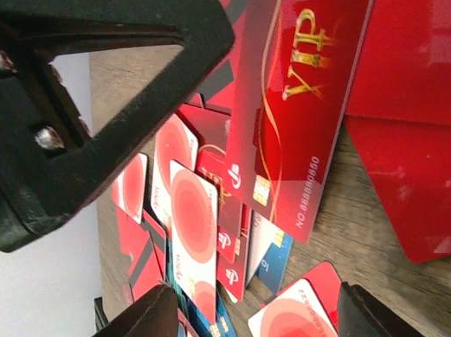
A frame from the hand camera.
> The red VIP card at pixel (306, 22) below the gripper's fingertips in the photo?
no
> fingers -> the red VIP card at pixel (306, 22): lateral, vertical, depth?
right: 2 centimeters, then up: 7 centimeters, then forward: 5 centimeters
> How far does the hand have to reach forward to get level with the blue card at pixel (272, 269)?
about 5 centimeters
